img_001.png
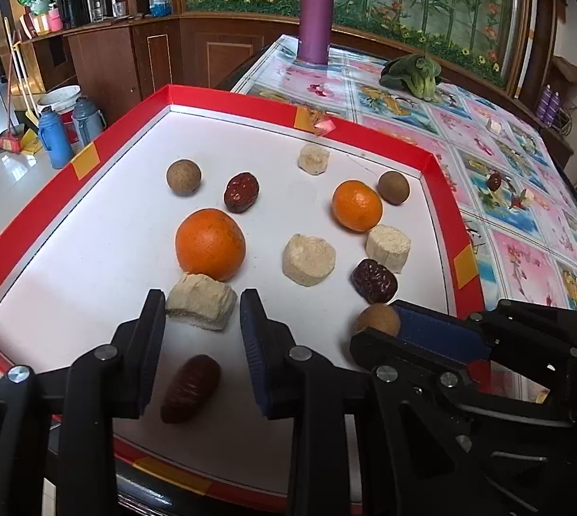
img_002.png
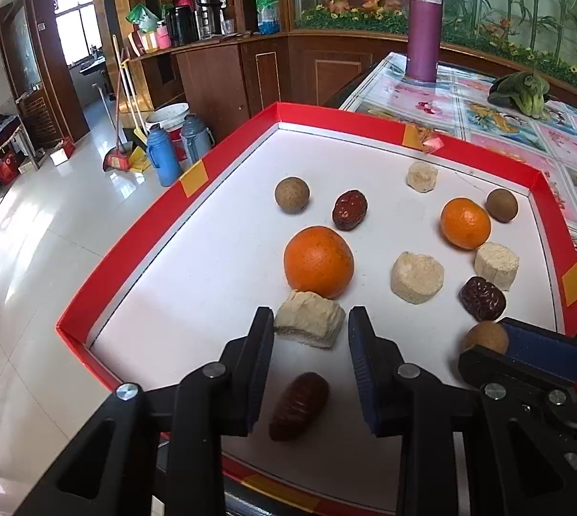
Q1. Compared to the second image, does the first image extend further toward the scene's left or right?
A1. right

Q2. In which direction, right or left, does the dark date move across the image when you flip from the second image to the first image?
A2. left

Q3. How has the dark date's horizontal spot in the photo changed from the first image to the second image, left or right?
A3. right

